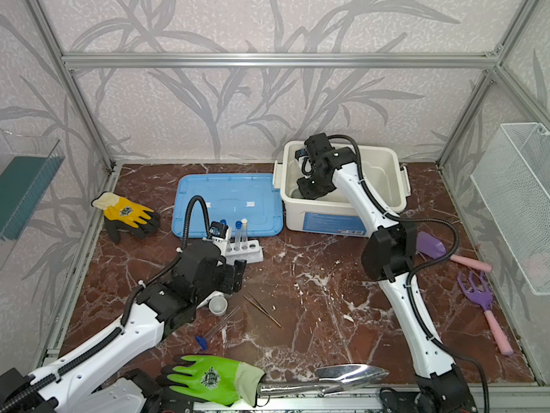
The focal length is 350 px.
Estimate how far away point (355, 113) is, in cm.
115.1
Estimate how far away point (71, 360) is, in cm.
46.2
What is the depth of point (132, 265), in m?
0.996
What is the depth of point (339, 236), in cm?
105.2
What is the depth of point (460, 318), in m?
0.896
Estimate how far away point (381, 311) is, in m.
0.904
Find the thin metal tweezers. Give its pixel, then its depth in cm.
(259, 305), 90.3 cm
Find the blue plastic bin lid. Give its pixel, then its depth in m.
(257, 199), 1.135 m
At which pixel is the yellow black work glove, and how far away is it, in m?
(122, 216), 1.070 m
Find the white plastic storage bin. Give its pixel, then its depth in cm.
(388, 180), 104.0 cm
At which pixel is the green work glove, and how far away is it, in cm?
(227, 381), 78.6 cm
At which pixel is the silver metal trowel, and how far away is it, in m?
(329, 379), 0.800 m
